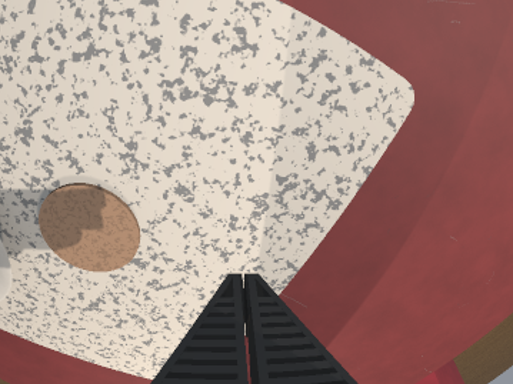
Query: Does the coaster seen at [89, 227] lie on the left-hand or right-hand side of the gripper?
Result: Left.
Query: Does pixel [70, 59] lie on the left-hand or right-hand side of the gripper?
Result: Left.
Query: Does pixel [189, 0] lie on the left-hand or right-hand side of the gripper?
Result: Left.
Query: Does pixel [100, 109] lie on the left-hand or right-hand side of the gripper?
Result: Left.
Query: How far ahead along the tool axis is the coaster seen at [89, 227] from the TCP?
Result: 4.5 inches.
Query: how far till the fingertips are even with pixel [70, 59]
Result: 4.6 inches.
